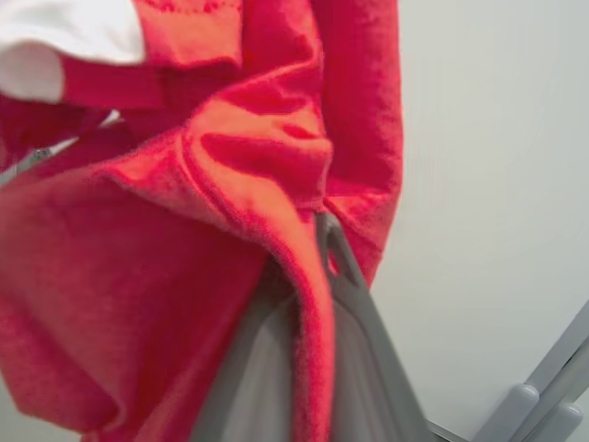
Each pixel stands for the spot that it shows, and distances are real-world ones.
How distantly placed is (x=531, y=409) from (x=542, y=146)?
41.2 cm

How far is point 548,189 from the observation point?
538 mm

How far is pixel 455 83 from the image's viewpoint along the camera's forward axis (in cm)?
52.7

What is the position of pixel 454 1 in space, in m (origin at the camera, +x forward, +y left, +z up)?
(0.490, -0.205, 0.280)

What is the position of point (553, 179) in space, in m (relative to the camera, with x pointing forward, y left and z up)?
(0.532, -0.347, 0.055)

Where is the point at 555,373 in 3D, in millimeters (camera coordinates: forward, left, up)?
(628, -400, -235)

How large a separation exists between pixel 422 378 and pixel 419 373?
12 millimetres

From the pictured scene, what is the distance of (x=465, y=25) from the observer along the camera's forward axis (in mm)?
497

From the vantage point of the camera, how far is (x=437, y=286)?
0.639 metres

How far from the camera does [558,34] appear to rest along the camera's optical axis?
469 mm

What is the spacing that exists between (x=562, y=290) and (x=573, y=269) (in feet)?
0.116

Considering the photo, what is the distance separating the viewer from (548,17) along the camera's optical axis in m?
0.466

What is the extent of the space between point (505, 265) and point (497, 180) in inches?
5.11

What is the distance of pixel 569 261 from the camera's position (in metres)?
0.563

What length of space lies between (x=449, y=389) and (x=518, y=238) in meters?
0.291

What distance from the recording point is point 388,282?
26.11 inches

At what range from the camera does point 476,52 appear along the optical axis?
0.505 m
